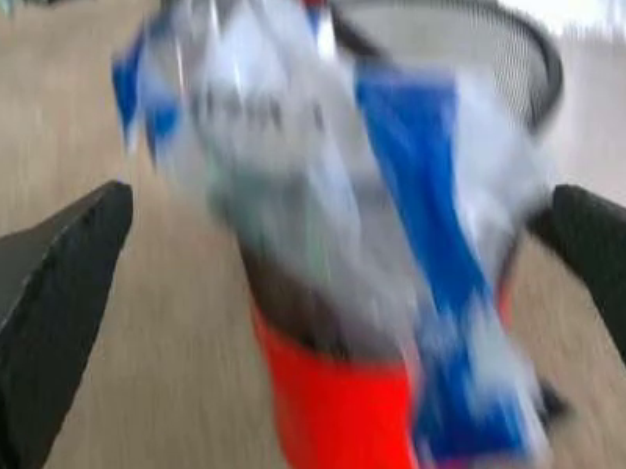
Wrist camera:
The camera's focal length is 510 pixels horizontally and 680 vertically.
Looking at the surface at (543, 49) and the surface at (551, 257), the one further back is the surface at (551, 257).
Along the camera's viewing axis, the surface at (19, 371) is 2.9 inches out.
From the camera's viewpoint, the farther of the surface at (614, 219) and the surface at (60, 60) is the surface at (60, 60).
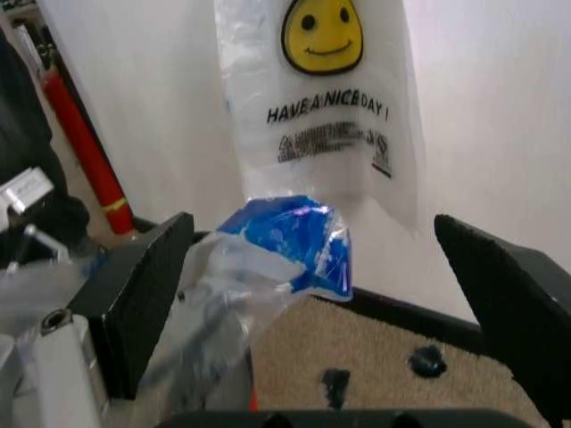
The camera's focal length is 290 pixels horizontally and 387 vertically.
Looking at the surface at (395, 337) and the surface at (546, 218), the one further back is the surface at (395, 337).
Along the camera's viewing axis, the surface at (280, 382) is 21.2 inches out.
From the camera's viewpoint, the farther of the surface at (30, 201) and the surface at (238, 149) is the surface at (238, 149).
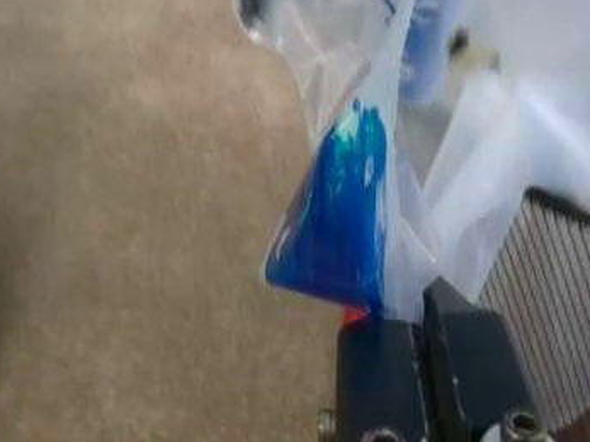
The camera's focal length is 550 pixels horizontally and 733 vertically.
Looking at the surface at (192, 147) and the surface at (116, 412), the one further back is the surface at (192, 147).
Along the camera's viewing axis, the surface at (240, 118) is 28.0 inches out.
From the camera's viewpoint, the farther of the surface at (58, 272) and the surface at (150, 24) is the surface at (150, 24).
